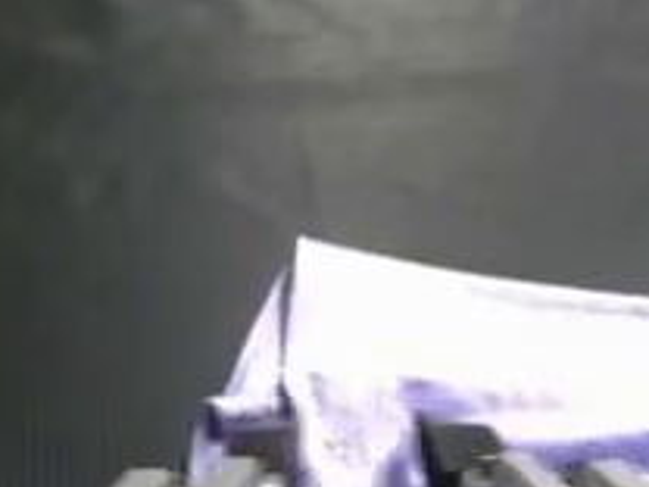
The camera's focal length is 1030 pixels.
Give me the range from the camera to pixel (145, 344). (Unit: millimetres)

Looks like 272 millimetres.

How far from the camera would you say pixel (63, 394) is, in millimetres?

Looks like 258 millimetres.

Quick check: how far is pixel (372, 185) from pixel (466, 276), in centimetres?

Straight line: 5.2 centimetres.

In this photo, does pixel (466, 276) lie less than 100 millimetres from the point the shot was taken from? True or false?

False.

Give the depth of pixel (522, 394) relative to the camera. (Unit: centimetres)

Pixel (522, 394) sits about 26.6 centimetres away.

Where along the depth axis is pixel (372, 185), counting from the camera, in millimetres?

I'd estimate 327 millimetres.

